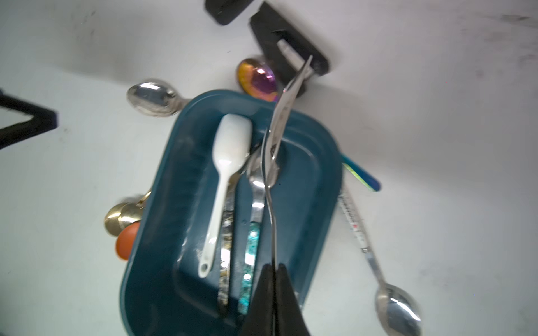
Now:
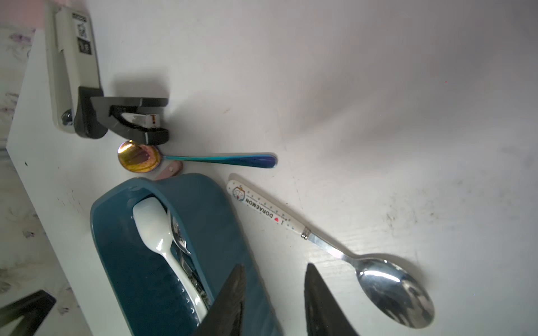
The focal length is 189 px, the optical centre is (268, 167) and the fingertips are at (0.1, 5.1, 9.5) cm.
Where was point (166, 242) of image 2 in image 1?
[232, 168]
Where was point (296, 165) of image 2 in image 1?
[386, 201]
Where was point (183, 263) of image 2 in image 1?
[228, 195]
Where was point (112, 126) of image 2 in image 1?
[265, 41]
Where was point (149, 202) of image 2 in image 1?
[245, 125]
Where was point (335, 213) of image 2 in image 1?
[391, 249]
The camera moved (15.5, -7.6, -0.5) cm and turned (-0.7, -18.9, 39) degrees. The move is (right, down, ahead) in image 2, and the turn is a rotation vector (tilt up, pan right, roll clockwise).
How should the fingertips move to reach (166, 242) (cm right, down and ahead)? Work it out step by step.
In image 1: (232, 168)
Lens distortion: small
Without the rotation = (232, 168) rotated by (0.7, 18.9, -39) degrees = (298, 168)
Disparity in x = 298 − 166 = 132 px
Pixels from centre = 298 − 268 = 30 px
Depth = (focal length × move right − pixels from centre × move ahead) / disparity = (189 × 15.5 − 30 × (-0.5)) / 132 = (2929.5 − (-15)) / 132 = 2944.5 / 132 = 22.3 cm
Right of the camera ≈ -12.0 cm
Down from the camera ≈ 8.3 cm
Offset = (right, down, depth) − fingertips = (-12.0, 8.3, 22.3) − (0.1, 5.1, 9.5) = (-12.1, 3.2, 12.8) cm
Between the fingers? no
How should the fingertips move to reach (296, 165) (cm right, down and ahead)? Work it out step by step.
In image 1: (386, 201)
Lens distortion: small
Without the rotation = (386, 201) rotated by (0.7, 18.9, -39) degrees = (487, 75)
Disparity in x = 487 − 296 = 191 px
Pixels from centre = 487 − 268 = 219 px
Depth = (focal length × move right − pixels from centre × move ahead) / disparity = (189 × 15.5 − 219 × (-0.5)) / 191 = (2929.5 − (-109.5)) / 191 = 3039 / 191 = 15.9 cm
Right of the camera = (x − centre x) × depth / focal length = (296 − 268) × 15.9 / 189 = 2.4 cm
Down from the camera = (y − centre y) × depth / focal length = (165 − 167) × 15.9 / 189 = -0.2 cm
Offset = (right, down, depth) − fingertips = (2.4, -0.2, 15.9) − (0.1, 5.1, 9.5) = (2.3, -5.3, 6.4) cm
Between the fingers? no
